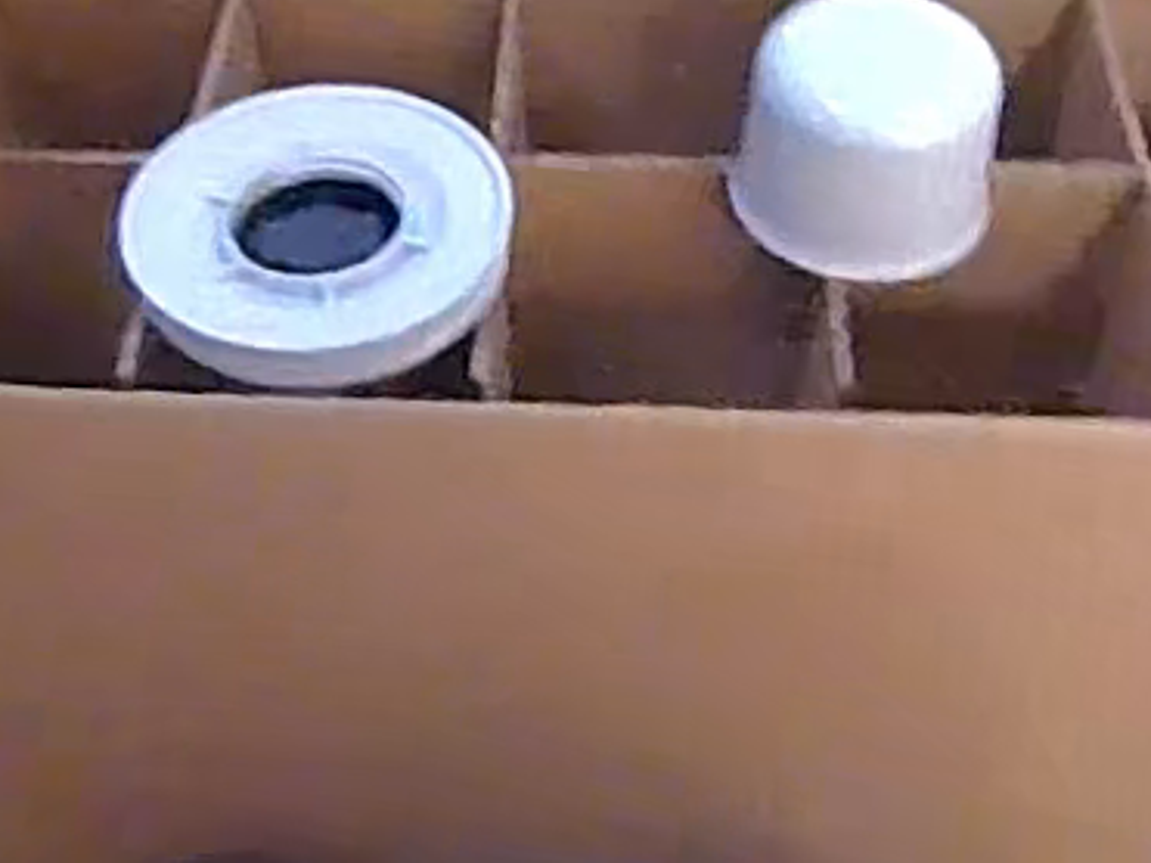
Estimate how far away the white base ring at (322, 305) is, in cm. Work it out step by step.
Endpoints: (114, 236), (513, 236)
Actual size ~ 13.3 cm
Apparent size = 513 - 114 = 399 px
Focal length ~ 1730 px
Distance from the camera = focal length * actual size / apparent size = 1730 * 13.3 / 399 = 57.7 cm
